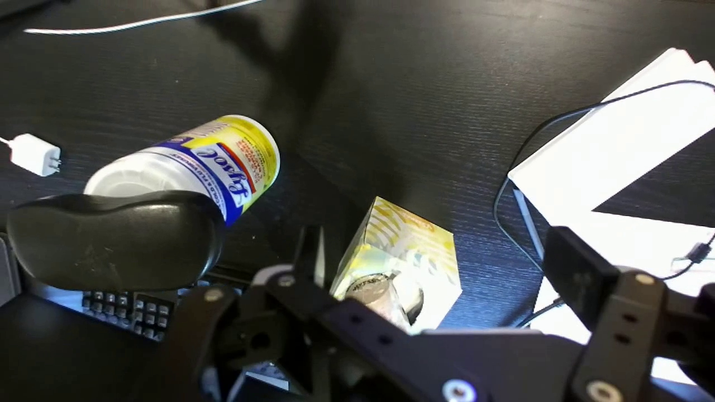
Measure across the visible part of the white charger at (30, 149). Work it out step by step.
Real size: about 4.8 cm
Edge pixels: (22, 168), (37, 137)
Size in the image = sqrt((37 - 22)^2 + (168 - 137)^2) = 34 px
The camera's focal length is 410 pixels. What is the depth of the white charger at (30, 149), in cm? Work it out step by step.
Distance from the camera = focal length * real size / size in the image = 410 * 4.8 / 34 = 57.9 cm
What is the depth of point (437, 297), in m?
0.42
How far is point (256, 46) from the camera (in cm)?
48.0
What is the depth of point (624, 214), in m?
0.49
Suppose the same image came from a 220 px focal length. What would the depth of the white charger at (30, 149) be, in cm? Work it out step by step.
Distance from the camera = focal length * real size / size in the image = 220 * 4.8 / 34 = 31.1 cm
